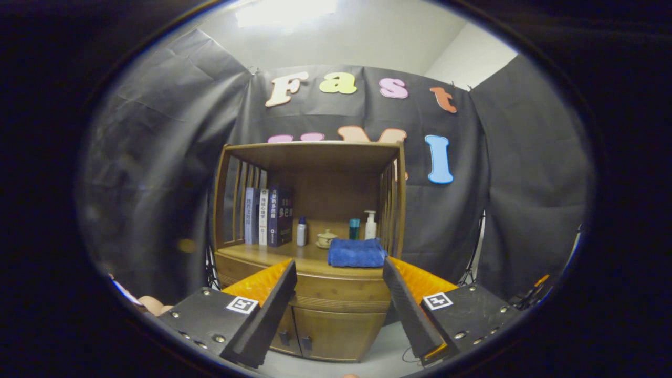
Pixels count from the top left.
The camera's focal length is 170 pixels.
distance camera the drawer at (341, 291) The depth is 37.7 cm.
I'm checking: the countertop at (310, 257) further than 20 cm from the camera? Yes.
Need depth of the wooden top shelf at (315, 152) from the camera. About 51.6 cm.
How far is the drawer at (341, 291) from the wooden top shelf at (315, 152)? Somewhere around 46.4 cm.
Is it more than 110 cm from the camera to the little white bottle at (301, 231)? No.
camera to the folded blue towel at (357, 253) distance pls Around 45.4 cm.
Less than 40 cm between the lens and the white pump bottle at (370, 224)? No.
Which sits closer to the camera, the small lidded cup at (326, 239) or pixel (447, 156), in this frame? The small lidded cup at (326, 239) is the nearer one.
